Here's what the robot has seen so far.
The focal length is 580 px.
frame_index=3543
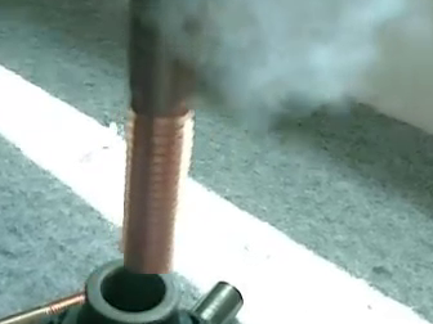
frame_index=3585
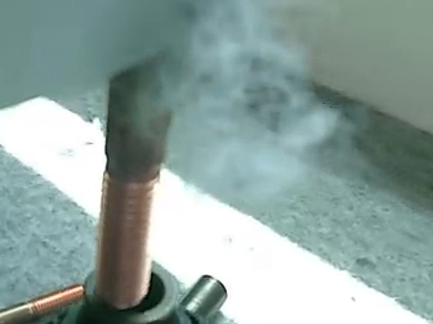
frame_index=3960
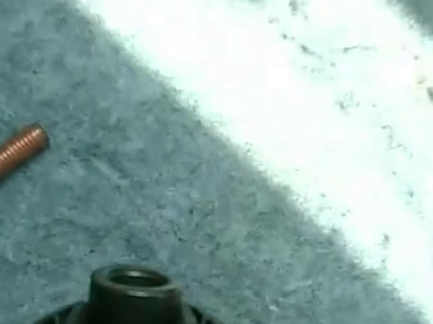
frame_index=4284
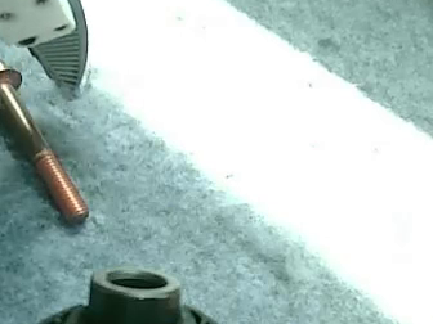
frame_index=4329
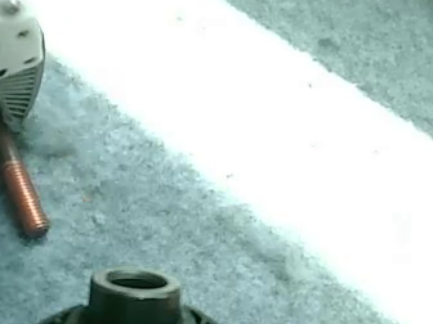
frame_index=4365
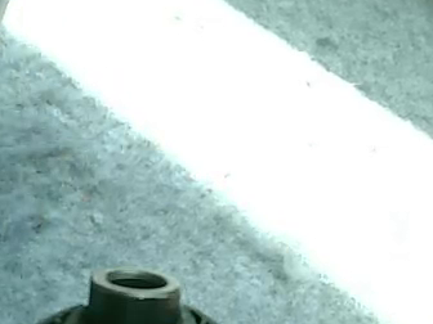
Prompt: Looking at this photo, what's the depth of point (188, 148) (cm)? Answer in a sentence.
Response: It's roughly 24.8 cm from the lens.

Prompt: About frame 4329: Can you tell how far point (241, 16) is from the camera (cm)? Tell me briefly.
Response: Approximately 30.0 cm.

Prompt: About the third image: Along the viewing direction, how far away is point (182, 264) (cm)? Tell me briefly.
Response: Approximately 21.4 cm.

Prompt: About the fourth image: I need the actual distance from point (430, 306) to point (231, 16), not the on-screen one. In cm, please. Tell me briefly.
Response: Roughly 16.4 cm.

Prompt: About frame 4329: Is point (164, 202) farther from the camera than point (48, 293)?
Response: Yep

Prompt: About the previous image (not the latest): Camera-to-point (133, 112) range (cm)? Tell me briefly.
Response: Close to 25.1 cm.

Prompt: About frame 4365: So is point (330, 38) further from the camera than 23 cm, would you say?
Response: Yep

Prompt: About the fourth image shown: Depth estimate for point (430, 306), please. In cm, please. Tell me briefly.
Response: Looks like 23.6 cm.

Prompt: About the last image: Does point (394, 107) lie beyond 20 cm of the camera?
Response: Yep

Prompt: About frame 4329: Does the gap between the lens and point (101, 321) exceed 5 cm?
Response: Yep

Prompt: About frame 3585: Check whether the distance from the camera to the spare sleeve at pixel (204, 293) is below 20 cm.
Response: Nope

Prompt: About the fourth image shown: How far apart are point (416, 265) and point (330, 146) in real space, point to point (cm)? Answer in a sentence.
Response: I'd say 6.3 cm.

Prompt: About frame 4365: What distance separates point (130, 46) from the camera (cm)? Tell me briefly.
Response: 27.1 cm, roughly.

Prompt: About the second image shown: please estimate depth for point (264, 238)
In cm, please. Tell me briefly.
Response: Somewhere near 33.0 cm.

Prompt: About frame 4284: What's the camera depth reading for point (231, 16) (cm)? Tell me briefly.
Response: Roughly 29.8 cm from the viewpoint.

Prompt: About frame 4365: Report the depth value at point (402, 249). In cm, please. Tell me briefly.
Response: About 24.7 cm from the camera.

